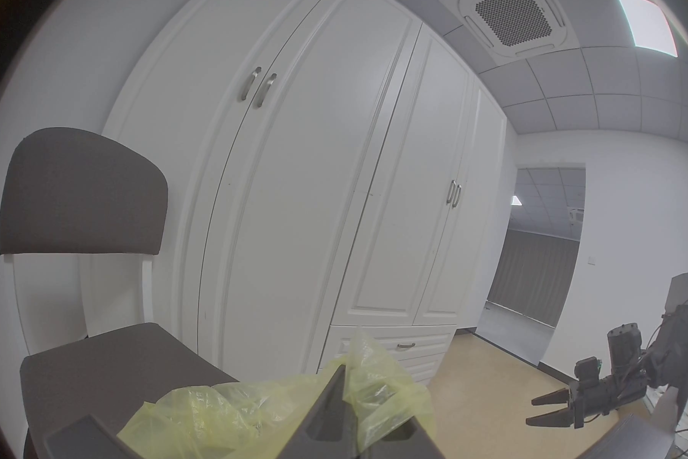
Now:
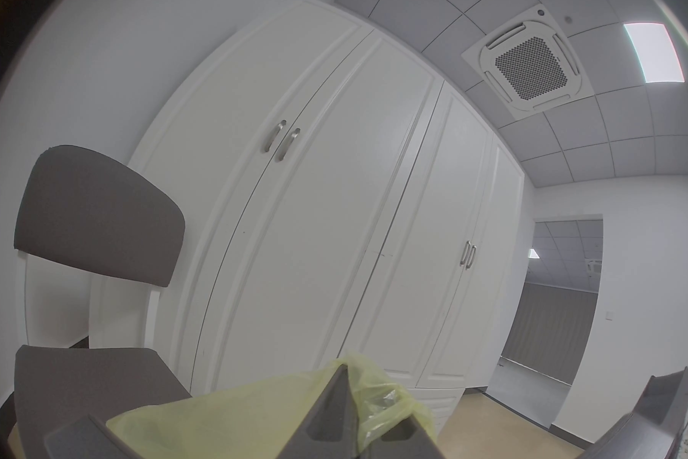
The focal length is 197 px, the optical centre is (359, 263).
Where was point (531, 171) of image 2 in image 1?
[513, 118]
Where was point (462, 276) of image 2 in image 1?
[449, 215]
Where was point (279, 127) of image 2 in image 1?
[254, 75]
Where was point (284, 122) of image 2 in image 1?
[258, 69]
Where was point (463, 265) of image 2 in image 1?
[449, 204]
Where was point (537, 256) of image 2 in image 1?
[519, 203]
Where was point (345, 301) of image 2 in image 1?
[339, 243]
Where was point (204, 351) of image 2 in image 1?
[205, 314]
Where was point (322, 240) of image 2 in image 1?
[310, 183]
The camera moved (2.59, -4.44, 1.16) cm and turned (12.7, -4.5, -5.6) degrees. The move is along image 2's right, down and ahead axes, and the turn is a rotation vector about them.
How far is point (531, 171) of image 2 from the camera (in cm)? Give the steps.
Same point in image 1: (513, 118)
Lens distortion: too large to triangulate
Depth ≈ 197.4 cm
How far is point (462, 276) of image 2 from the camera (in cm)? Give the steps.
Same point in image 1: (449, 215)
Lens distortion: too large to triangulate
Depth ≈ 76.9 cm
